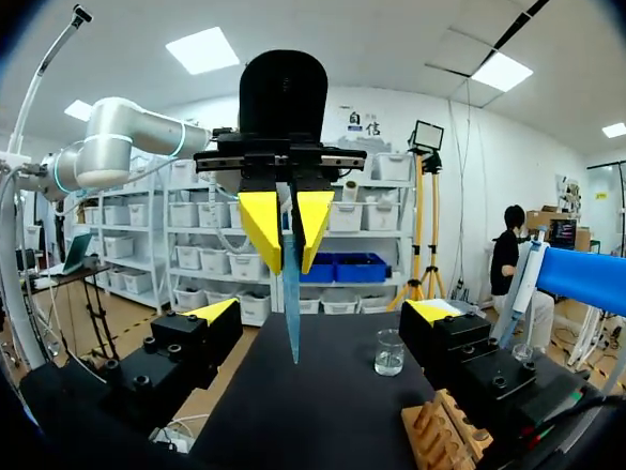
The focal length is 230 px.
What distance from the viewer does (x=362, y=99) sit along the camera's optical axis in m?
2.230

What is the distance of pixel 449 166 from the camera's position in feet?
7.215

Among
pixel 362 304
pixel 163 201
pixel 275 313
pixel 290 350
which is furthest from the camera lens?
pixel 163 201

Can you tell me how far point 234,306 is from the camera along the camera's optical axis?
0.105m

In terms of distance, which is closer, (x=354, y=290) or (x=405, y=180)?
(x=405, y=180)

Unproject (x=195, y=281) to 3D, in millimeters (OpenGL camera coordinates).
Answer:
(-1319, -526, -2255)

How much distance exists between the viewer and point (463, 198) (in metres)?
2.210

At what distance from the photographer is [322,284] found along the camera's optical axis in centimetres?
181.1

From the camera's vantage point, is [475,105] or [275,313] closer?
[275,313]

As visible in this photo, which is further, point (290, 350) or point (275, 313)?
point (275, 313)

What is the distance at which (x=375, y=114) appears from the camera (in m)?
2.235

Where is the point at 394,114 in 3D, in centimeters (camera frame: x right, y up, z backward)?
(93.1, 138.9, -221.6)

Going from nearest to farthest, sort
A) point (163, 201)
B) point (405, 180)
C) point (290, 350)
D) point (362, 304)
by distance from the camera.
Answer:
point (290, 350) < point (405, 180) < point (362, 304) < point (163, 201)

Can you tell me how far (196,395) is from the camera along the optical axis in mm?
986

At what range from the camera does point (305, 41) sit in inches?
57.11

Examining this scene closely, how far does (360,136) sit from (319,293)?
170.4cm

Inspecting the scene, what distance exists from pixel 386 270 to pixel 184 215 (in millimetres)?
1941

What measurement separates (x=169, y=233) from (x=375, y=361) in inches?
98.77

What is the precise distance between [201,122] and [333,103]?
5.506 ft

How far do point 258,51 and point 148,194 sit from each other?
223.1 cm

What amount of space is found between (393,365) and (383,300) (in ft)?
5.885

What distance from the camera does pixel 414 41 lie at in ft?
4.156

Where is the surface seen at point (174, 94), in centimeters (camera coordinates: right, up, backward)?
(-181.7, 176.9, -209.3)
